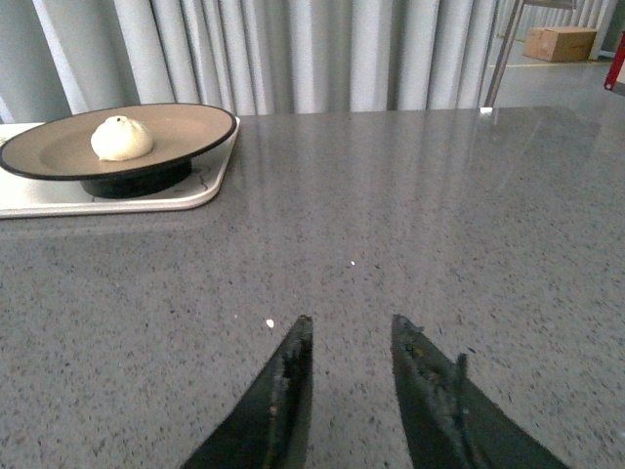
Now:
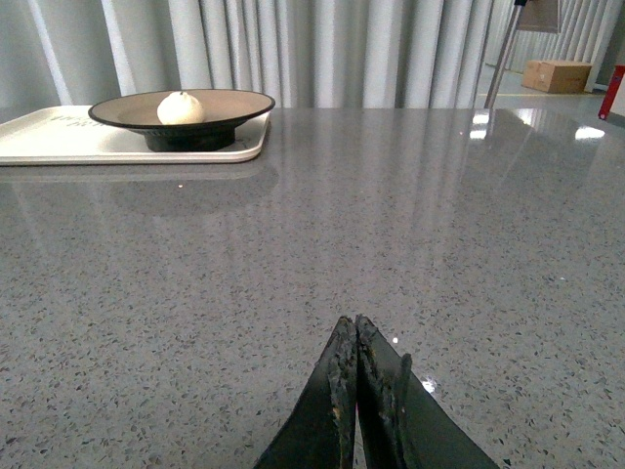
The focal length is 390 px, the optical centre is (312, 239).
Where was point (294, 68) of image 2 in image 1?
[267, 69]
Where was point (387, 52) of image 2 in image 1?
[375, 46]
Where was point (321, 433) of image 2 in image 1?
on the gripper
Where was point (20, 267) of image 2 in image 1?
out of view
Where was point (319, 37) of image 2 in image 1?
[295, 31]
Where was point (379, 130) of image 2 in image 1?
[368, 145]
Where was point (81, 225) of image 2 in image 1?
out of view
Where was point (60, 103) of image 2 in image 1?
[0, 118]
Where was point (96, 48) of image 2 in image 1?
[34, 53]
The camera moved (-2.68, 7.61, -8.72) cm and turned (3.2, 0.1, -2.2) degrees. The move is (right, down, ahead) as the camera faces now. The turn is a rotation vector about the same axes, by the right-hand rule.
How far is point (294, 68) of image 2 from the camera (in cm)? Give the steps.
In image 1: (267, 69)
Lens distortion: small
With the camera's turn undone = (267, 69) rotated by (-3.2, -0.1, 2.2) degrees = (273, 93)
Parallax in y = 93 - 68 = 25 px
Pixels from centre = 93 - 239 = -146 px
Depth = (focal length × move down - pixels from centre × move ahead) / parallax = (390 × 7.61 - (-146) × (-8.72)) / 25 = (2967.9 - 1273.12) / 25 = 1694.78 / 25 = 67.8 cm
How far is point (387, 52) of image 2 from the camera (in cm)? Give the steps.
In image 1: (375, 46)
Lens distortion: small
With the camera's turn undone = (375, 46) rotated by (-3.2, -0.1, 2.2) degrees = (379, 75)
Parallax in y = 75 - 52 = 23 px
Pixels from centre = 75 - 239 = -164 px
Depth = (focal length × move down - pixels from centre × move ahead) / parallax = (390 × 7.61 - (-164) × (-8.72)) / 23 = (2967.9 - 1430.08) / 23 = 1537.82 / 23 = 66.9 cm
